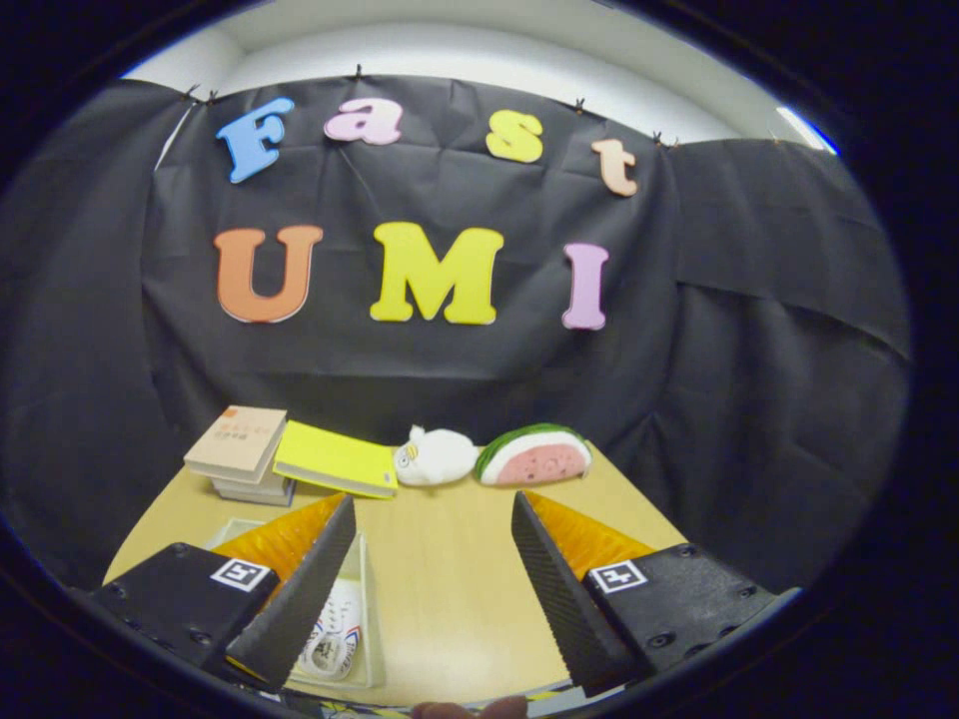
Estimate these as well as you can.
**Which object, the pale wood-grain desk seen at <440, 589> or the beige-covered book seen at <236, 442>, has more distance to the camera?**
beige-covered book

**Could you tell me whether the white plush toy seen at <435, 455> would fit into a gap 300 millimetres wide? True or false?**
True

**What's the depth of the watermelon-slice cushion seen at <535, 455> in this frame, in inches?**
26.2

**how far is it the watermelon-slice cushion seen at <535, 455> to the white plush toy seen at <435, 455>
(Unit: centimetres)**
22.3

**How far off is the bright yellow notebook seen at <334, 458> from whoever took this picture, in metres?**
0.609

